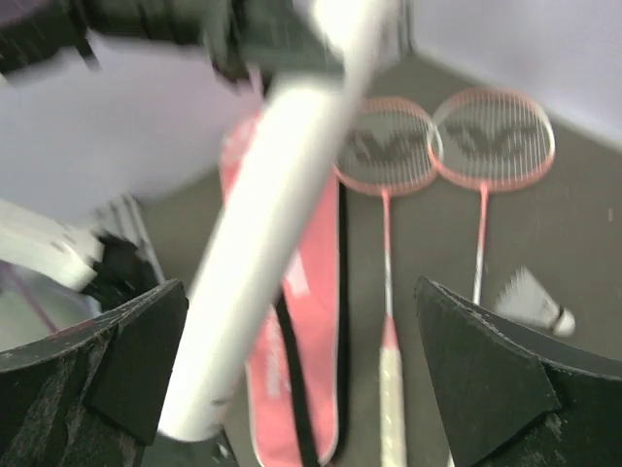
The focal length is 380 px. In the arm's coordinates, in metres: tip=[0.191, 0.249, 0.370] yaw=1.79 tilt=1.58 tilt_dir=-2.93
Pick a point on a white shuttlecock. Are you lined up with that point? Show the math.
White shuttlecock: at (526, 304)
Going straight down, the gripper lands at: (378, 461)
Offset right in the picture ≈ 0.189 m
Offset up in the picture ≈ 0.140 m
Picture right, in the arm's axes = (cos(yaw), sin(yaw)) = (cos(1.79), sin(1.79)) = (-0.217, 0.976)
Picture up, in the arm's axes = (-sin(yaw), cos(yaw)) = (-0.976, -0.217)
Move = offset right × picture right + offset up × picture up = 0.189 × (-0.217, 0.976) + 0.140 × (-0.976, -0.217) = (-0.178, 0.154) m
New position = tip + move = (0.191, 0.249) + (-0.178, 0.154) = (0.013, 0.403) m
Distance to move = √((-0.178)² + 0.154²) = 0.235 m
Lined up (within 0.02 m)? 0.235 ≥ 0.02, so no
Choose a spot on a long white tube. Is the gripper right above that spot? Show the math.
Long white tube: at (309, 114)
Going straight down, the gripper lands at: (378, 461)
Offset right in the picture ≈ 0.000 m
Offset up in the picture ≈ 0.147 m
Picture right, in the arm's axes = (cos(yaw), sin(yaw)) = (cos(1.79), sin(1.79)) = (-0.217, 0.976)
Picture up, in the arm's axes = (-sin(yaw), cos(yaw)) = (-0.976, -0.217)
Move = offset right × picture right + offset up × picture up = 0.000 × (-0.217, 0.976) + 0.147 × (-0.976, -0.217) = (-0.143, -0.032) m
New position = tip + move = (0.191, 0.249) + (-0.143, -0.032) = (0.048, 0.217) m
Distance to move = √((-0.143)² + (-0.032)²) = 0.147 m
Lined up (within 0.02 m)? 0.147 ≥ 0.02, so no
